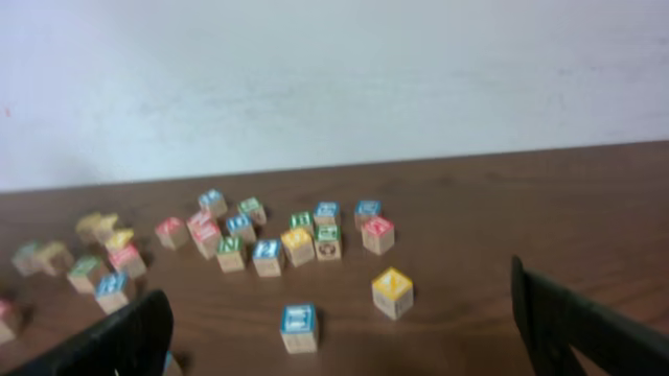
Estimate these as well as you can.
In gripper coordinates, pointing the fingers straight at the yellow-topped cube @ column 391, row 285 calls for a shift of 59 mm right and 161 mm down.
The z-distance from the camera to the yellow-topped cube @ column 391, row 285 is 340 mm.
